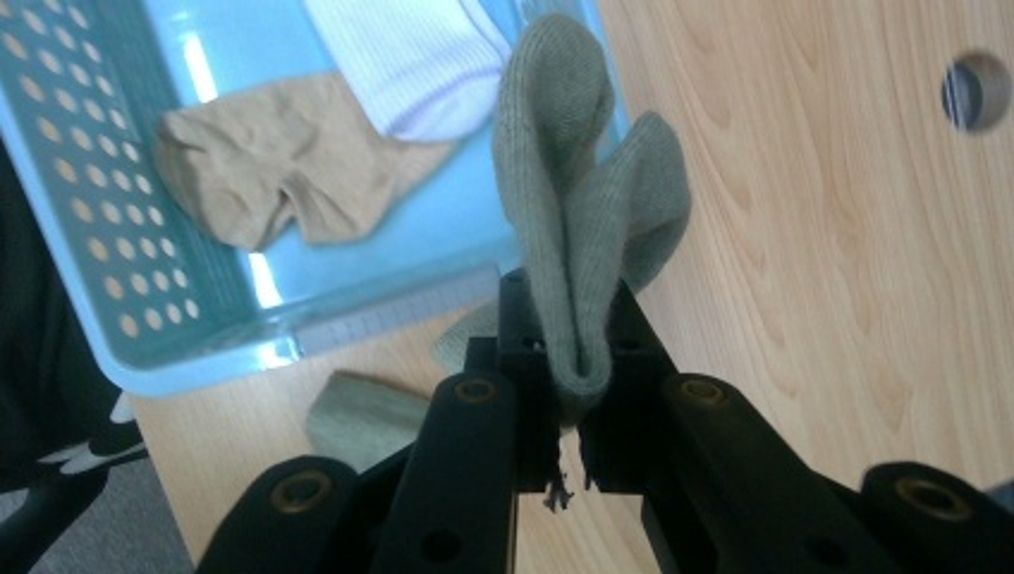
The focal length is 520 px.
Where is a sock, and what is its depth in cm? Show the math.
Position in the image: (273, 156)
Edges: (167, 185), (414, 143)
Size in pixels = sqrt((414 - 167)^2 + (185 - 143)^2) = 251 px
Real size: about 11.9 cm
Depth = focal length * real size / size in pixels = 520 * 11.9 / 251 = 24.7 cm
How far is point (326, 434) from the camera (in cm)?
24.6
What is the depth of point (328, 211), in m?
0.258
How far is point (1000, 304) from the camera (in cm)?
33.6
